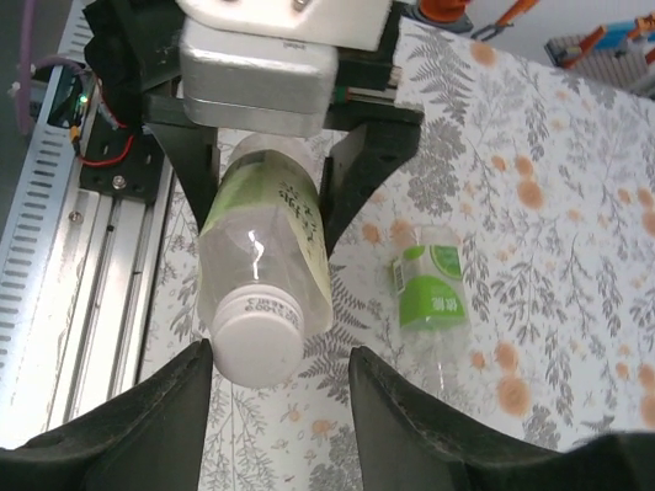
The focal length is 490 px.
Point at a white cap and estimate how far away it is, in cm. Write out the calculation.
Position in the image: (256, 331)
Edges: (257, 284), (257, 387)
Apparent size = 387 - 284 = 103 px
Actual size ≈ 3.3 cm
Depth = focal length · actual size / apparent size = 490 · 3.3 / 103 = 15.7 cm
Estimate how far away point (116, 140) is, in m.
0.458
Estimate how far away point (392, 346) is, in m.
0.487
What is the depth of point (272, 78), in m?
0.127
